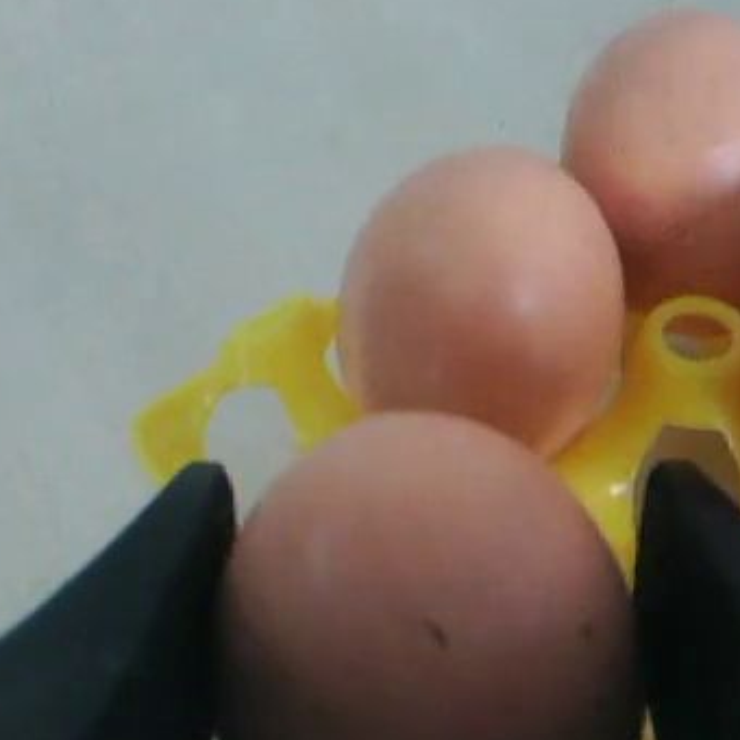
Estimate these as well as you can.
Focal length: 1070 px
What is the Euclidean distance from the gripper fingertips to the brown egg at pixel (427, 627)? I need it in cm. 2.9 cm
